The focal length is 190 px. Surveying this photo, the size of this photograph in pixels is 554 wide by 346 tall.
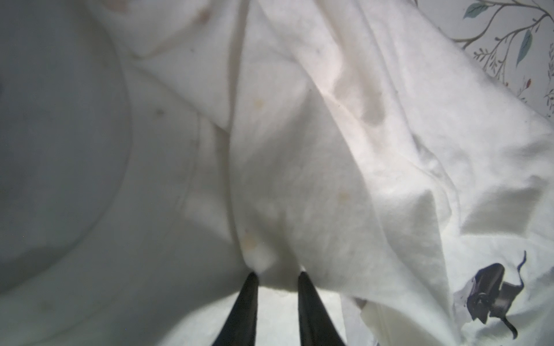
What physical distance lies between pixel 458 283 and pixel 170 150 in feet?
0.809

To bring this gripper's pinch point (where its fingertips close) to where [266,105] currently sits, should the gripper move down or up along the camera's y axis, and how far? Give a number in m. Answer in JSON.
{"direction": "up", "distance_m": 0.075}

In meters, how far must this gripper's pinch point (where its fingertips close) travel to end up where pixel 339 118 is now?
0.083

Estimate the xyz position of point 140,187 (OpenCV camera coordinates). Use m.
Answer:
(-0.054, 0.005, 0.077)

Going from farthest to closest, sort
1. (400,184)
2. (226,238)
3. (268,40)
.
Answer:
(400,184)
(226,238)
(268,40)

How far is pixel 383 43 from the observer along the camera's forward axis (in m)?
0.100

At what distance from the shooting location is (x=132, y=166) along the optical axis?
7.5 cm

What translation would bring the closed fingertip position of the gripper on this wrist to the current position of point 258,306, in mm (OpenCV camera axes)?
(-9, 16, 10)

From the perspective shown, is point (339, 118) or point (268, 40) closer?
point (268, 40)

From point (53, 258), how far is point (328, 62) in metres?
0.129

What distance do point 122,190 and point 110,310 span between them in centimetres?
4.7

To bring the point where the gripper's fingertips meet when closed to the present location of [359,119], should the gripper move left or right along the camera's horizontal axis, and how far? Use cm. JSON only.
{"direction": "right", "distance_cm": 4.2}

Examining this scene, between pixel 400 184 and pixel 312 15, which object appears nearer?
pixel 312 15

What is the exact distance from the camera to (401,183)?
0.115m

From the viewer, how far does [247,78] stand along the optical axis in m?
0.073

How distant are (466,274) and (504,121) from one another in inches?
5.01

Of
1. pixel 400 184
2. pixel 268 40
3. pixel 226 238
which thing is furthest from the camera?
pixel 400 184

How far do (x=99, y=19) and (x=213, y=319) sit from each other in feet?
0.406

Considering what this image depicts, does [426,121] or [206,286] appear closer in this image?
[206,286]

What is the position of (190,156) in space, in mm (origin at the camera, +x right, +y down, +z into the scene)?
(-37, -6, 82)

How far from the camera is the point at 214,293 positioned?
9.4 centimetres

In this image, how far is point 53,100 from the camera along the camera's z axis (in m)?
0.065

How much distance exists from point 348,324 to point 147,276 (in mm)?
126

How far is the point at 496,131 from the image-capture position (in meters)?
0.150

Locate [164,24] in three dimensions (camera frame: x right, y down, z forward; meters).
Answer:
(-0.042, -0.052, 0.073)

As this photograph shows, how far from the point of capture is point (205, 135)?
3.27 inches

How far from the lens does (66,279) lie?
0.072m
